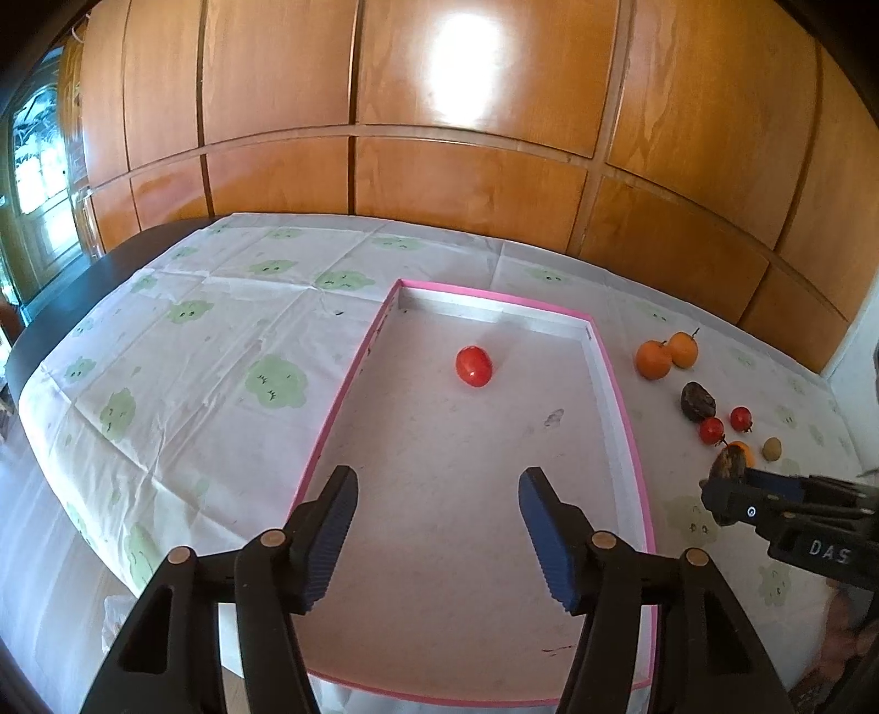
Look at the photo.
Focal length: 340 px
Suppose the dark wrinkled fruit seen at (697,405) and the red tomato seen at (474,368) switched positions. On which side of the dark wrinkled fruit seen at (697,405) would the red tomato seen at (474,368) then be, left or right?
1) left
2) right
2
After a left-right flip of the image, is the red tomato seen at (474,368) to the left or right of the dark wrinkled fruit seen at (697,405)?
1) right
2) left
1
